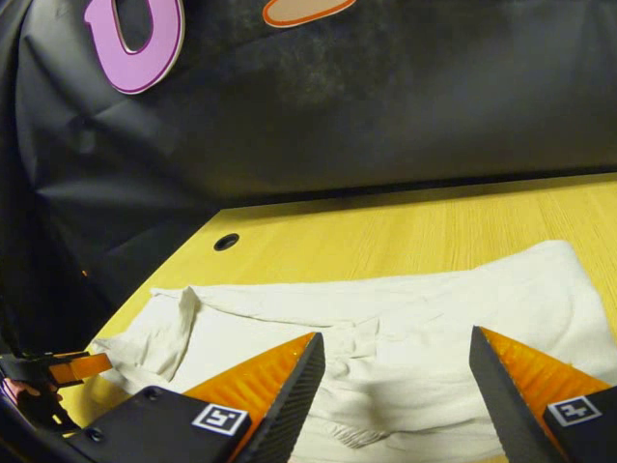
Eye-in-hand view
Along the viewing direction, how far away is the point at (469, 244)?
Around 33.1 centimetres.

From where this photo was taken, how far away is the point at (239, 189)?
I'd estimate 53.1 centimetres.

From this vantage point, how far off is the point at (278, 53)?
Looks like 32.5 centimetres.

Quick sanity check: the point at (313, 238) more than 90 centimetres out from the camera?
No

